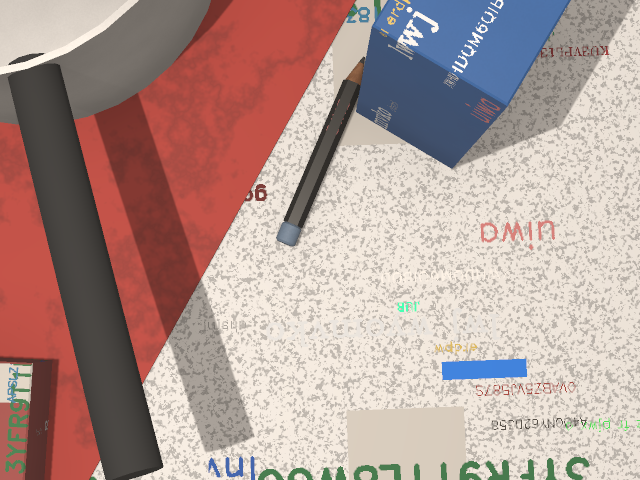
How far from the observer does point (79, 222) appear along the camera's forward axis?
408mm

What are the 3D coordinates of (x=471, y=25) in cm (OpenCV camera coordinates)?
(5.5, -7.8, 38.3)

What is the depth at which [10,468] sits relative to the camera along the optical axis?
0.488m

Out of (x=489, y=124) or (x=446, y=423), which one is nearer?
(x=489, y=124)

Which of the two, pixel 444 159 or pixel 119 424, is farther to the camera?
pixel 444 159

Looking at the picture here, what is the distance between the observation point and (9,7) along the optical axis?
1.769 ft

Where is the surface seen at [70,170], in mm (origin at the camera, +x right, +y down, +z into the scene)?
(-98, -27, 415)

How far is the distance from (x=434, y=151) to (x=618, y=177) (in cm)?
9.8

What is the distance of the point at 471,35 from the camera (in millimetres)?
383

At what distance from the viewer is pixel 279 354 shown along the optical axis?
53.2 centimetres

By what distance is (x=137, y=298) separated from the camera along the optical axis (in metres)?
0.532

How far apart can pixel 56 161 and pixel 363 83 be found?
0.466 ft

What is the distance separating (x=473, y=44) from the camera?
38.3 centimetres

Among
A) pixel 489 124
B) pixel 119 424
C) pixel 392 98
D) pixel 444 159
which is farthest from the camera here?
pixel 444 159

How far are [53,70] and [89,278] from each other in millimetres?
90

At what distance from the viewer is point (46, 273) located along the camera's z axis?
533mm

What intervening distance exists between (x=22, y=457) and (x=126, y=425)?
0.125 m
